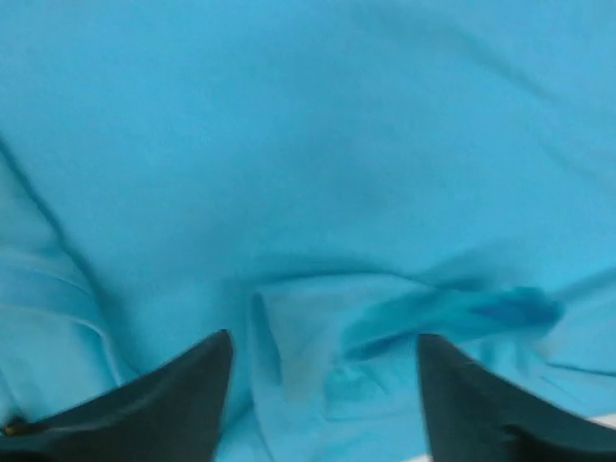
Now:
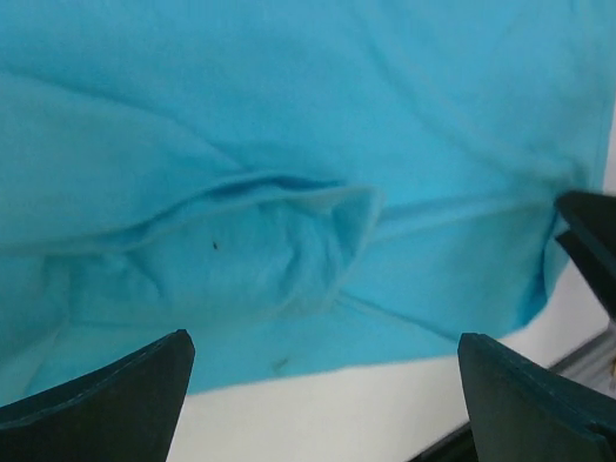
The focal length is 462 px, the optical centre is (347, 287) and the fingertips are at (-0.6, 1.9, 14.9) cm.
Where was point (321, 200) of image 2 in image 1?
[503, 299]
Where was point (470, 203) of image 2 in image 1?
out of view
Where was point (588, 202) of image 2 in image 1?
out of view
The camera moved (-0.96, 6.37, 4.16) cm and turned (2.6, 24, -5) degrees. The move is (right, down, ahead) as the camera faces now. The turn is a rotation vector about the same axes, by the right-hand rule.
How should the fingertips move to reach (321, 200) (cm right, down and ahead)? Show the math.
Same point in image 1: (503, 299)
Lens distortion: small
Without the rotation = (503, 299) rotated by (-2.6, -24, 5) degrees = (302, 324)
Shift in y = 324 - 200 = 124 px
Pixels from centre = 324 - 287 = 37 px
Depth = (focal length * move down - pixels from centre * move ahead) / shift = (462 * 6.37 - 37 * 4.16) / 124 = (2942.94 - 153.92) / 124 = 2789.02 / 124 = 22.5 cm
Right of the camera = (x - centre x) * depth / focal length = (321 - 347) * 22.5 / 462 = -1.3 cm
Down from the camera = (y - centre y) * depth / focal length = (200 - 287) * 22.5 / 462 = -4.2 cm
From the fingertips = (right, down, depth) - fingertips = (-1.3, -4.2, 22.5) - (-0.6, 1.9, 14.9) = (-0.7, -6.1, 7.6) cm
Is that point where the fingertips would close? no
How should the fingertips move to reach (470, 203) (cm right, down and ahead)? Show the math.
Same point in image 1: out of view, so can't triangulate
Depth ≈ 31.9 cm
Right of the camera = (x - centre x) * depth / focal length = (470 - 347) * 31.9 / 462 = 8.5 cm
Down from the camera = (y - centre y) * depth / focal length = (203 - 287) * 31.9 / 462 = -5.8 cm
From the fingertips = (right, down, depth) - fingertips = (8.5, -5.8, 31.9) - (-0.6, 1.9, 14.9) = (9.1, -7.7, 17.0) cm
Is that point where the fingertips would close? no
